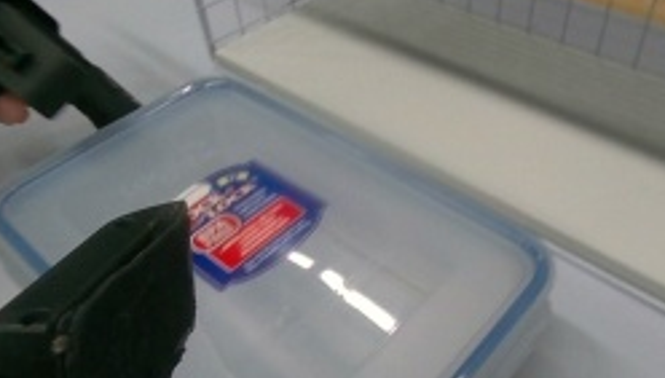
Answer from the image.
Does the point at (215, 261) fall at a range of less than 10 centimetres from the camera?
No
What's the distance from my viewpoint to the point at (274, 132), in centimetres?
24.8 centimetres
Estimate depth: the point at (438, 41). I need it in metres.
0.400 metres
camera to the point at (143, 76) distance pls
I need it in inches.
16.7 inches
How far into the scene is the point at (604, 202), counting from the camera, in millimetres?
275 millimetres
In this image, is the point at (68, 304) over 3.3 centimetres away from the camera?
Yes
